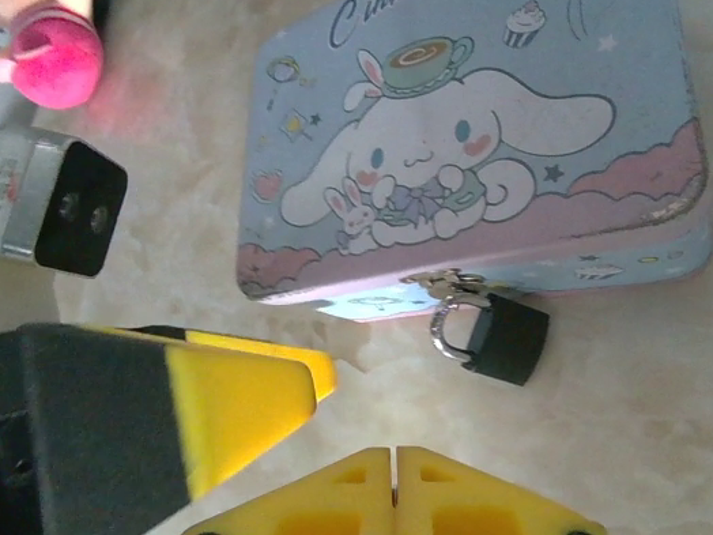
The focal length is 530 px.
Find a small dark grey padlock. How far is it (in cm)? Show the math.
Location: (509, 335)
Opposite edges: (474, 372), (501, 296)
Span in pixels = √((501 − 474)² + (372 − 296)²) = 81 px
Physical span ≈ 3.1 cm
Depth = focal length × physical span / span in pixels = 530 × 3.1 / 81 = 20.3 cm
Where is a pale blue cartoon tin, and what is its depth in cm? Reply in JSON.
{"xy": [485, 115], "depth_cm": 17.4}
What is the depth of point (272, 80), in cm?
24.0
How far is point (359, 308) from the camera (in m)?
0.240
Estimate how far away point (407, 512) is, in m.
0.068
